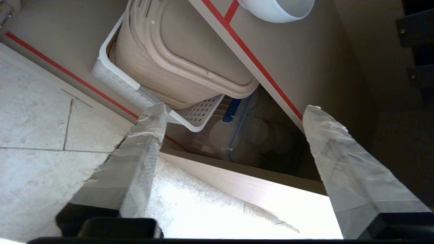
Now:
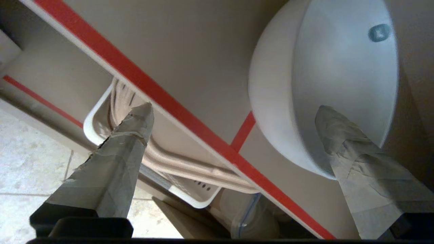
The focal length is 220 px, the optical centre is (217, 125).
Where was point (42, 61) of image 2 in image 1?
[40, 19]
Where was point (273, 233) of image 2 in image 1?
[255, 158]
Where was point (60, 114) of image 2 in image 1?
[61, 69]
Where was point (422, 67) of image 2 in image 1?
out of view
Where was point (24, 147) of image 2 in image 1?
[26, 105]
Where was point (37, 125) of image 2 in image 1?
[45, 73]
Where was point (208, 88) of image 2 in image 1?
out of view
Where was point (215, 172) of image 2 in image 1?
[209, 74]
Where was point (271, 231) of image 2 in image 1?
[253, 156]
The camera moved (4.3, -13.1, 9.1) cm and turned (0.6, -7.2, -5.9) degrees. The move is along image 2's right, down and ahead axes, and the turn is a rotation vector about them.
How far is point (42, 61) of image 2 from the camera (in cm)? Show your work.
Match in image 1: (40, 19)
Lens distortion: small
With the camera's turn undone = (40, 19) rotated by (-0.6, 7.2, 5.9) degrees = (93, 16)
Shift in x = 93 - 42 = 51 px
Pixels from centre = 93 - 217 = -124 px
Depth = (focal length · move right - pixels from centre · move ahead) / shift = (220 · 4.3 - (-124) · 9.1) / 51 = (946 - (-1128.4)) / 51 = 2074.4 / 51 = 40.7 cm
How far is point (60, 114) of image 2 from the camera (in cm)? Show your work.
Match in image 1: (61, 69)
Lens distortion: small
With the camera's turn undone = (61, 69) rotated by (-0.6, 7.2, 5.9) degrees = (105, 62)
Shift in y = 62 - 114 = -52 px
Pixels from centre = 62 - 125 = -63 px
Depth = (focal length · move down - pixels from centre · move ahead) / shift = (220 · (-13.1) - (-63) · 9.1) / (-52) = (-2882 - (-573.3)) / (-52) = -2308.7 / (-52) = 44.4 cm
